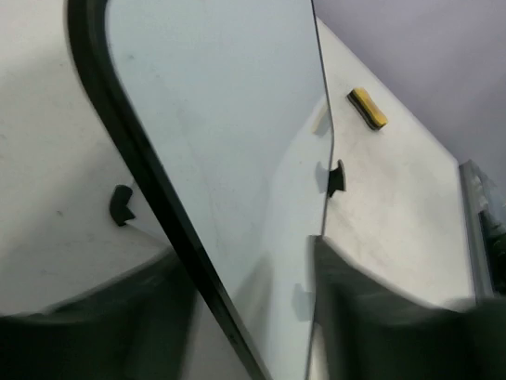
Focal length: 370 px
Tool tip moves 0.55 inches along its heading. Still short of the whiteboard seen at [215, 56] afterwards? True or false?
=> true
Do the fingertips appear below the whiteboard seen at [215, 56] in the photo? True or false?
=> true
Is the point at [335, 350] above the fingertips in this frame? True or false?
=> false
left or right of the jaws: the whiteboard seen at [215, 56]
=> left
